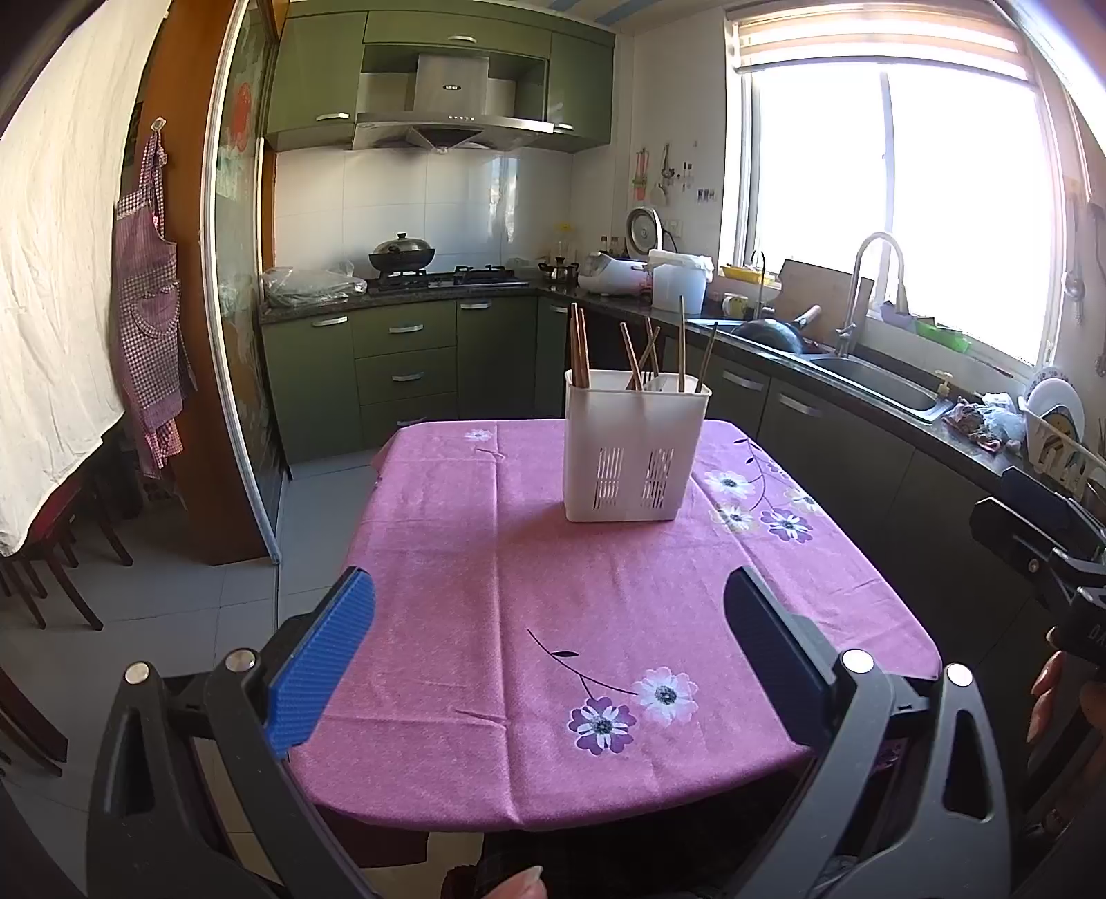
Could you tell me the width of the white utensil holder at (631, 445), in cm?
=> Approx. 14.0 cm
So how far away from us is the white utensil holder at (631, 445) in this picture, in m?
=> Approx. 0.424 m
